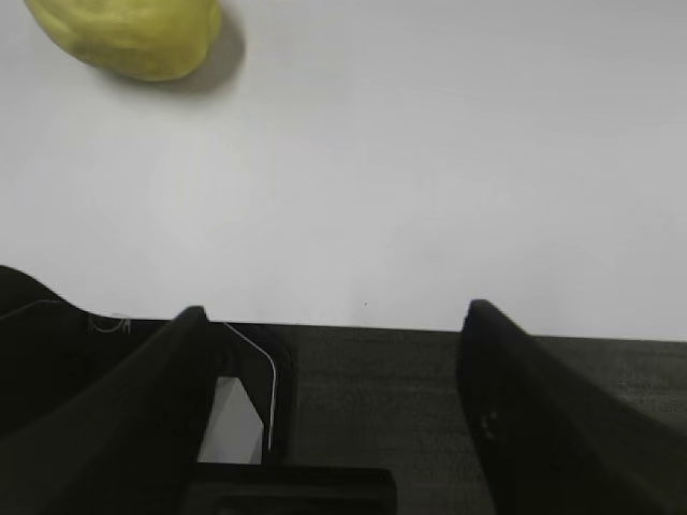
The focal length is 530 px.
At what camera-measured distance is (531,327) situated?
0.912 ft

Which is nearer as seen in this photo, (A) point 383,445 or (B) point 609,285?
(B) point 609,285

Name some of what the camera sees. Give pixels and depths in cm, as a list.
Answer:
- lemon (130, 35): 22.7 cm

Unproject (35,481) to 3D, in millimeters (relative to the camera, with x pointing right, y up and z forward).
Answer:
(-36, -28, 61)

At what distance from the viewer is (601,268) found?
0.919 feet

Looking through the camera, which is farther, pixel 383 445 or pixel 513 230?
pixel 383 445

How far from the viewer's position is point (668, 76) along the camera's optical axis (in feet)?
0.934

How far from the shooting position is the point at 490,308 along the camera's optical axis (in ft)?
0.379

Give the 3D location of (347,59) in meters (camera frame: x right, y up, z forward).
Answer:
(0.001, 0.096, 0.283)

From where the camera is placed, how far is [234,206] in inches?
10.99

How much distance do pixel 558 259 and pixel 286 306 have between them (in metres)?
0.146

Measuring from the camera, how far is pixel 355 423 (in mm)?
1020

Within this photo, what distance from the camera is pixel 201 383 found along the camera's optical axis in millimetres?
110

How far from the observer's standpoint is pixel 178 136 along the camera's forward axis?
28.0 cm

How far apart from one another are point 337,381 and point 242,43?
2.733ft

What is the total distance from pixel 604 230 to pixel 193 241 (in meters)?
0.218

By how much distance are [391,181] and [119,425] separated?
0.728 feet

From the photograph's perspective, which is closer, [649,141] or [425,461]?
[649,141]
